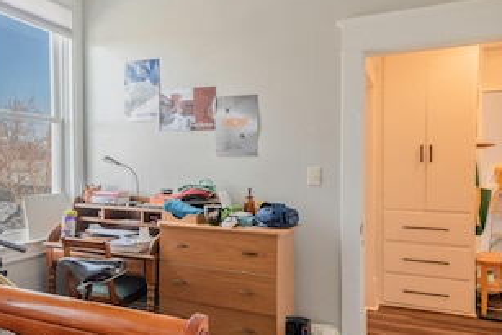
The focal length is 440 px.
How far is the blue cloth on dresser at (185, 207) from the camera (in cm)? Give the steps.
Endpoints: (164, 202), (201, 214)
Physical size ≈ 24.6 cm
Size in pixels = √((201 - 164)² + (214 - 202)²) = 39 px
Distance = focal length · physical size / size in pixels = 440 · 24.6 / 39 = 277.5 cm
